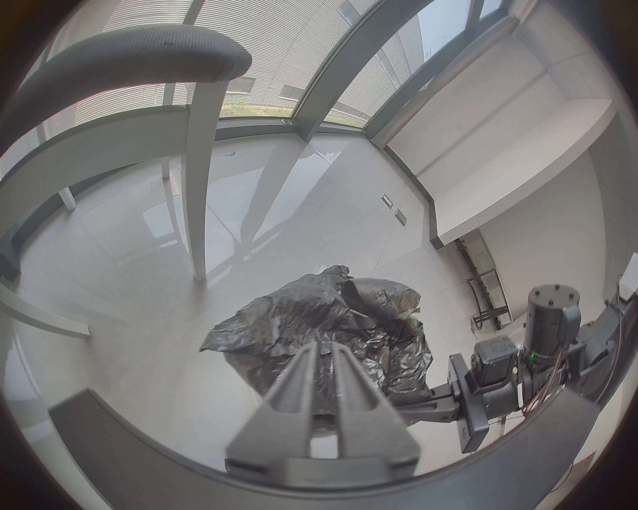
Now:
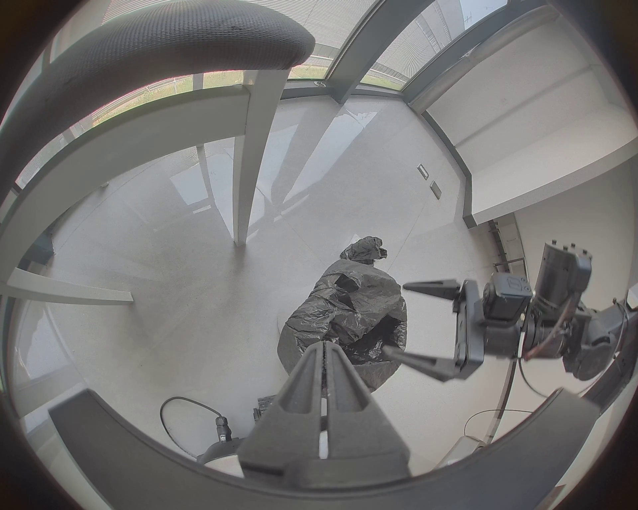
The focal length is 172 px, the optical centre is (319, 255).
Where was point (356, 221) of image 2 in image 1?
[324, 252]
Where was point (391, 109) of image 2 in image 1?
[355, 146]
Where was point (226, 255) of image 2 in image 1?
[186, 291]
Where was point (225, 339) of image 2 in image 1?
[187, 383]
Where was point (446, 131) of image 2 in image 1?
[407, 162]
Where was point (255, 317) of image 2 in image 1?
[218, 359]
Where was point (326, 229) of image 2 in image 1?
[292, 262]
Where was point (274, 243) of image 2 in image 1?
[237, 279]
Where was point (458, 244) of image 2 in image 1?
[430, 266]
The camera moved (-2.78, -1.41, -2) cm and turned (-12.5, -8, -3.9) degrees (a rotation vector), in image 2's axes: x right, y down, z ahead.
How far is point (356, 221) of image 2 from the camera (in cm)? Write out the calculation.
Match in image 1: (324, 252)
Lens distortion: small
Without the rotation = (324, 252) rotated by (12.5, 8, 3.9) degrees = (350, 215)
Shift in x = 350 − 356 = -6 px, too small to triangulate
Estimated depth ≈ 63.5 cm
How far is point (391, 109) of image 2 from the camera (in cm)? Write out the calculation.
Match in image 1: (355, 146)
Lens distortion: too large to triangulate
Estimated depth ≈ 115.1 cm
